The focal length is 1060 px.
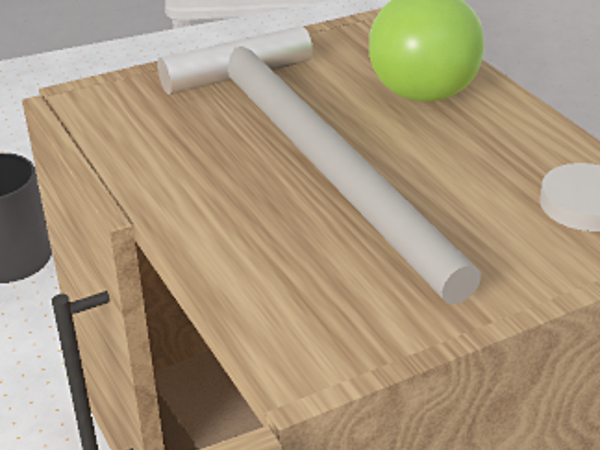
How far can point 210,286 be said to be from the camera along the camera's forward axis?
0.58m

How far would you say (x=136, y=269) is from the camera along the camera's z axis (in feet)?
2.14

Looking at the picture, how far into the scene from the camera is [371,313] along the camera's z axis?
56.3 cm

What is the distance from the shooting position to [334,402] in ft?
1.67

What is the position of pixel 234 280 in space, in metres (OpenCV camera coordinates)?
(-0.036, 0.031, 0.589)

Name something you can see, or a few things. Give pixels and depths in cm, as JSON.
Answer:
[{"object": "hammer", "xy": [325, 149], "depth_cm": 65.5}, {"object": "cap", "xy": [587, 197], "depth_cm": 62.8}, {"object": "mug", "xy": [2, 223], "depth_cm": 101.5}]

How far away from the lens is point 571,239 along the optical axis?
61.3 centimetres

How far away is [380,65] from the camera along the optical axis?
2.367 feet

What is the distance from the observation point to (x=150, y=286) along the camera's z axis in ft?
2.94

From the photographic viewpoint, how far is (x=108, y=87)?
770 millimetres
